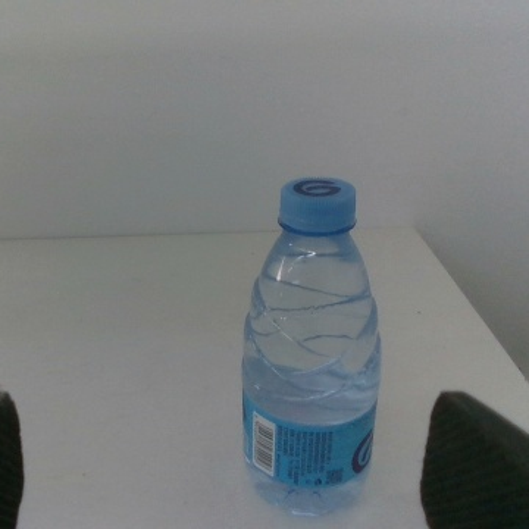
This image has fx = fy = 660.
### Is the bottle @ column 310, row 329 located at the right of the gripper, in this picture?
yes

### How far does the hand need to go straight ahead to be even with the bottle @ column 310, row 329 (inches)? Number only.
5.9

